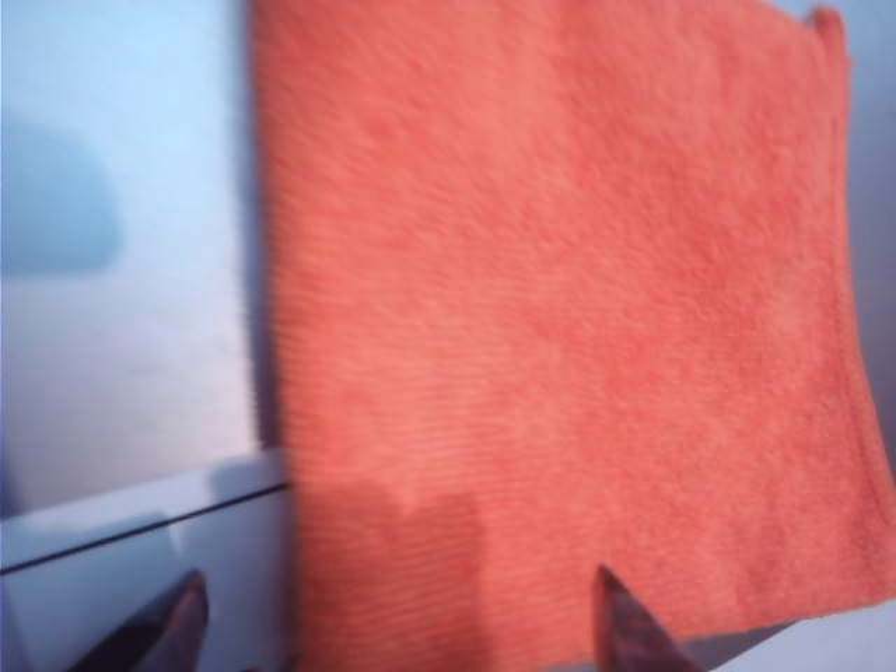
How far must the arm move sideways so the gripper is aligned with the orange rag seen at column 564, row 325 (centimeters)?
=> About 3.1 centimeters right.
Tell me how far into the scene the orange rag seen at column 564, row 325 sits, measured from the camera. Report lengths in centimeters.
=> It's roughly 13.5 centimeters from the lens.
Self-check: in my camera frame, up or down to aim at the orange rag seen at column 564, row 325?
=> In the picture, up.
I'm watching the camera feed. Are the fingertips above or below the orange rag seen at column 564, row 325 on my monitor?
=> In the image, the fingertips are below the orange rag seen at column 564, row 325.
